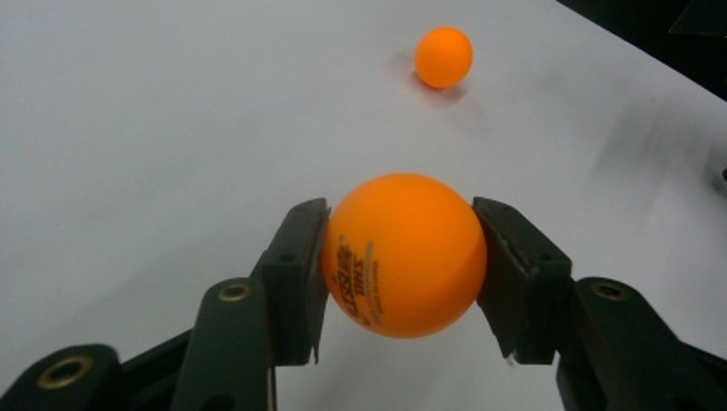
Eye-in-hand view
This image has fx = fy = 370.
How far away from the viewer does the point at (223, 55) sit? 0.236 metres
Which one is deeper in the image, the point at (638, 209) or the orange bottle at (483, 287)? I can't answer that: there isn't an orange bottle in the photo.
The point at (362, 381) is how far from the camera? 0.148 metres
